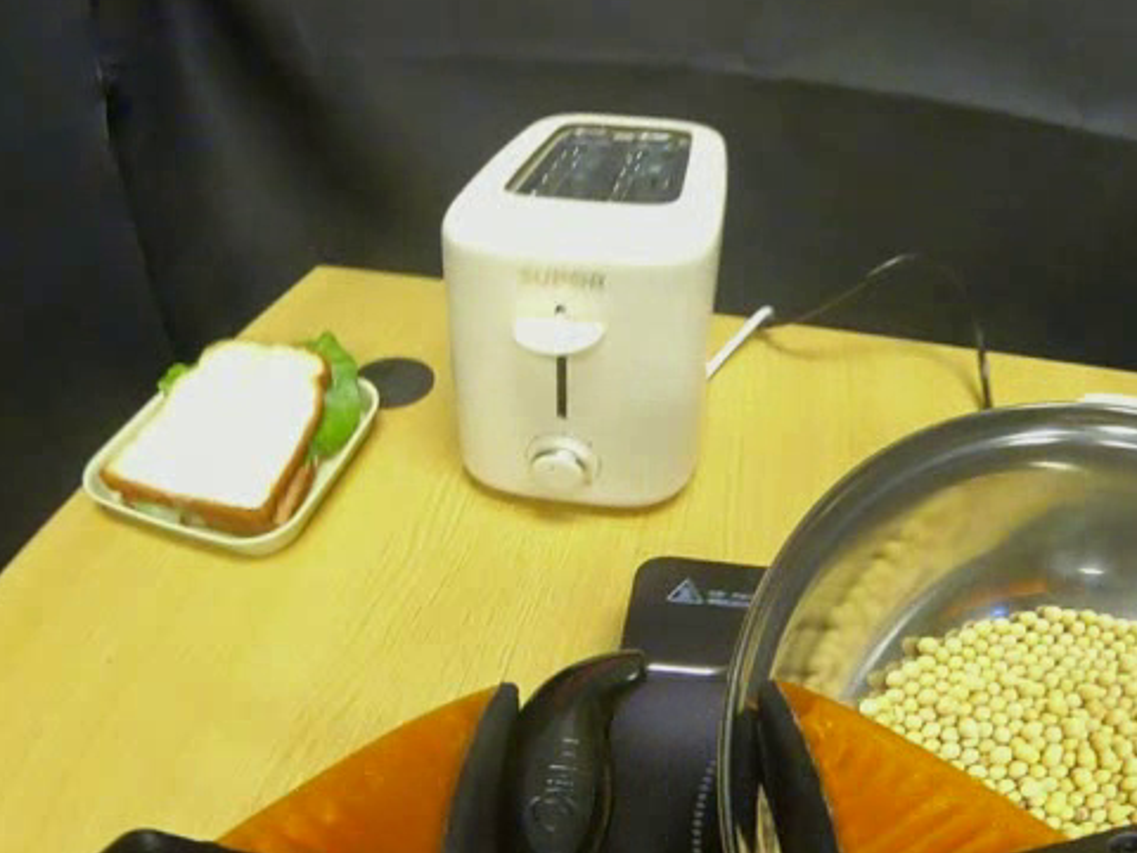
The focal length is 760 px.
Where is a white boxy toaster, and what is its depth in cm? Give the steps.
Position in the image: (579, 233)
Opposite edges: (449, 292), (710, 321)
Size in pixels = √((710 − 449)² + (321 − 292)²) = 263 px
Real size ≈ 10.8 cm
Depth = focal length × real size ÷ size in pixels = 760 × 10.8 ÷ 263 = 31.2 cm
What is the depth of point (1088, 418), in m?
0.224
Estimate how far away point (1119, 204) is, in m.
0.548
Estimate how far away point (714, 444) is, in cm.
40.8
